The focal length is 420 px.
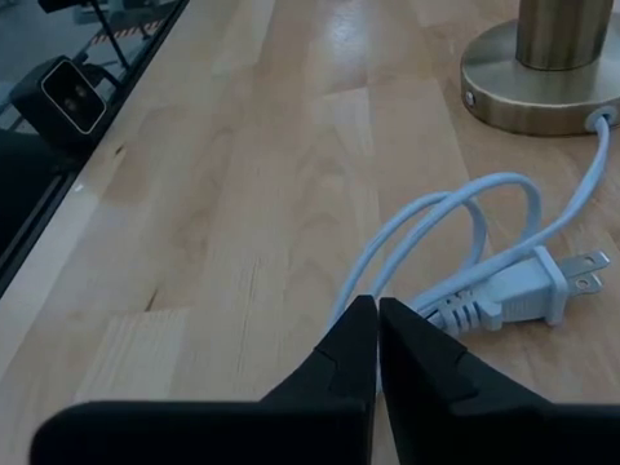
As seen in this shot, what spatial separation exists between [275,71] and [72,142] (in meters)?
0.152

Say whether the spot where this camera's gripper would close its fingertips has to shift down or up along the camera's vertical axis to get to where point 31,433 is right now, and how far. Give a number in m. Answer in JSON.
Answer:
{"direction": "down", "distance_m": 0.058}

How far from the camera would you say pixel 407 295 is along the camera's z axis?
15.8 cm

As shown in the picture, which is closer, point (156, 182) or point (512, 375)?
point (512, 375)

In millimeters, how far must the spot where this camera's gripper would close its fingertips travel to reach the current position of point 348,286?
52

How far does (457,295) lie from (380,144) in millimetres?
115

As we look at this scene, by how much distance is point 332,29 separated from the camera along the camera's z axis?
345 millimetres

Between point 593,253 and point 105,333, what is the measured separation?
0.640ft

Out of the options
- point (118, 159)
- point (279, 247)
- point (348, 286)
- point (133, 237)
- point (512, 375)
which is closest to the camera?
point (512, 375)

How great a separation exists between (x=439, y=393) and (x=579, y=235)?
127 mm

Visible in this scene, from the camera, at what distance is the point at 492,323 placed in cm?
12.5

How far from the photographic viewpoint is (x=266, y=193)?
0.733 ft

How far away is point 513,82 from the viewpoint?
19.9 cm

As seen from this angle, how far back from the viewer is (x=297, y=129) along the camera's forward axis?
256mm

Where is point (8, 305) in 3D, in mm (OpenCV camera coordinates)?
(-153, 37, 222)

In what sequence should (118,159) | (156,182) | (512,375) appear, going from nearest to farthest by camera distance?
(512,375), (156,182), (118,159)

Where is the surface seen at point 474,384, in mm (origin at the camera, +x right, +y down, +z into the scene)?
(24, 22, 60)

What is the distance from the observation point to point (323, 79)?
0.290 meters

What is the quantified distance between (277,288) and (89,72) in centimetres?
26.7

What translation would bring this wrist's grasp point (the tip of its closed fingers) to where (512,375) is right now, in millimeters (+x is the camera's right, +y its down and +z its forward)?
(45, 25, 18)

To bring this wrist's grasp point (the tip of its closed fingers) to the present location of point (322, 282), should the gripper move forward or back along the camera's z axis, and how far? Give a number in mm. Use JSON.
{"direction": "forward", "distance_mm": 66}

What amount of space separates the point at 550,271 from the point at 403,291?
5.4 centimetres

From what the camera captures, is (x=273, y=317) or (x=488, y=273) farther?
(x=273, y=317)

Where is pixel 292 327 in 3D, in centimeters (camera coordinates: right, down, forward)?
(-0.6, 3.7, 16.3)

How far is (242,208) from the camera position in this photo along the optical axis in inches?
8.69

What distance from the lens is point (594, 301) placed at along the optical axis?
13.4 centimetres
